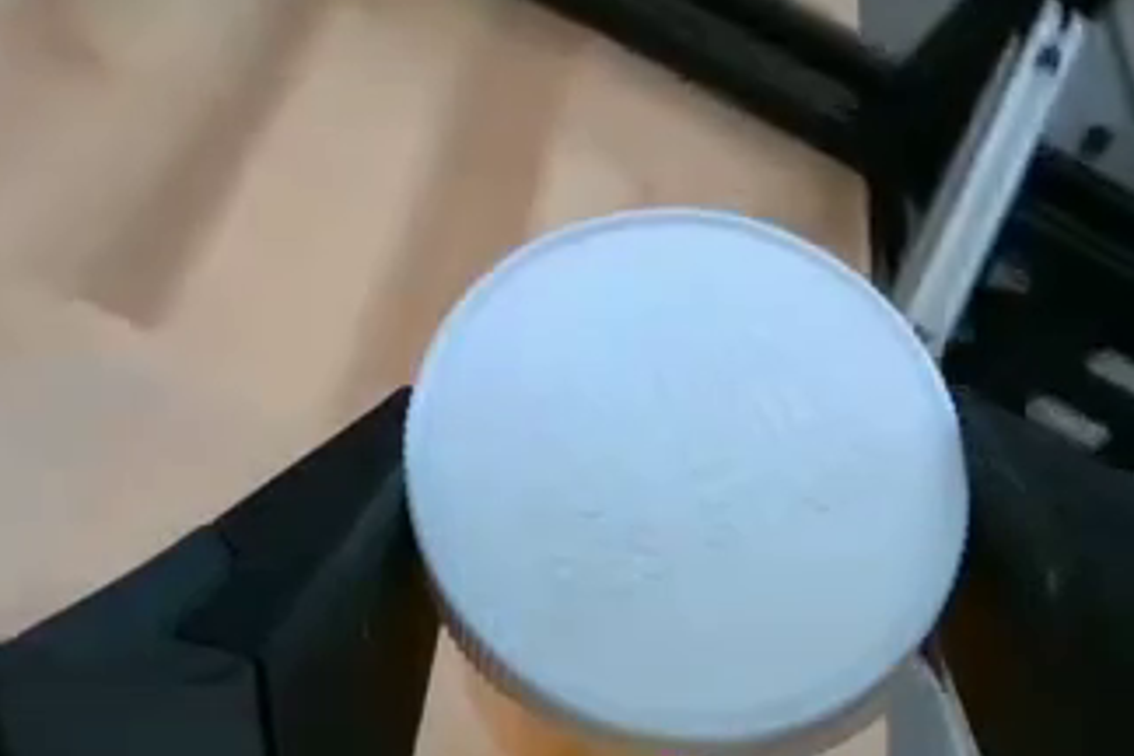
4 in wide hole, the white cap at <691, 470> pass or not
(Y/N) Y.
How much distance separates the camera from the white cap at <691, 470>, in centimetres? 8.6 cm.
